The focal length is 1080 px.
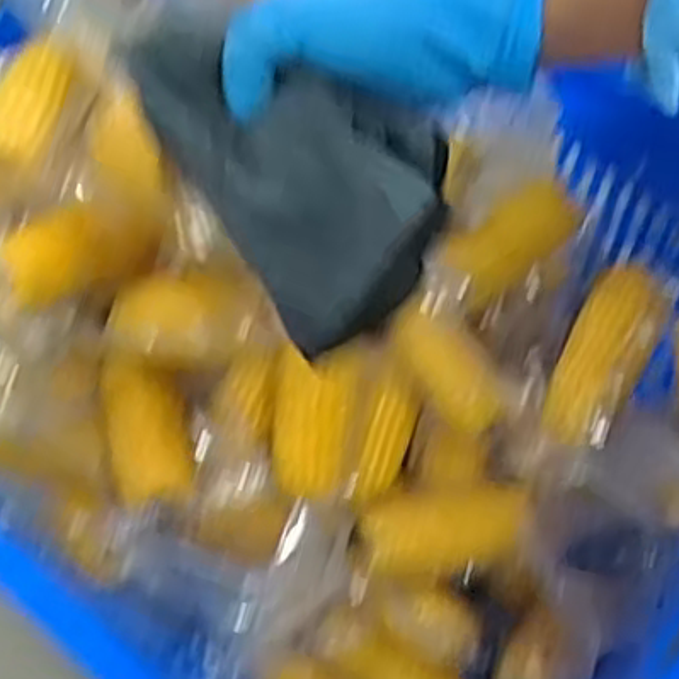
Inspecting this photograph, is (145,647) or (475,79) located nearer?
(475,79)

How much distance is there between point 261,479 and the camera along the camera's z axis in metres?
0.673

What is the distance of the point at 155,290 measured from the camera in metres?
0.635

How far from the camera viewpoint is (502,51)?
0.428 m

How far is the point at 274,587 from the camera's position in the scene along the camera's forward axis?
69.2 centimetres

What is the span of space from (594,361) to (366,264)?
29.8 cm

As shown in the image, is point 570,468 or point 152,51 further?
point 570,468

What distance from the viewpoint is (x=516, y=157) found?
0.646 m

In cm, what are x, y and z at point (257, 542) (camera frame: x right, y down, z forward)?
(-5.2, 12.8, 68.3)

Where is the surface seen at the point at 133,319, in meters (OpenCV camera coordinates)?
(-0.124, -0.013, 0.646)

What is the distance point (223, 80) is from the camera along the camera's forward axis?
447 mm

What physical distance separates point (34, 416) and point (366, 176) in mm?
308

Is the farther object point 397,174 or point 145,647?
point 145,647

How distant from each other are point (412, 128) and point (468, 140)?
0.167 metres

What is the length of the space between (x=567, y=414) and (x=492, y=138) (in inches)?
7.26

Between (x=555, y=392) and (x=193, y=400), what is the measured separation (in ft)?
0.765

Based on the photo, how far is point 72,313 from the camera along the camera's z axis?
0.659 meters

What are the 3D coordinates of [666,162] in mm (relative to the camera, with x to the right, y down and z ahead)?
(193, -105, 636)

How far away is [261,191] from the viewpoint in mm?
428

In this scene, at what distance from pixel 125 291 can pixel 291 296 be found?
0.777ft

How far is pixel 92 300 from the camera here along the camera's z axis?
65.8 cm
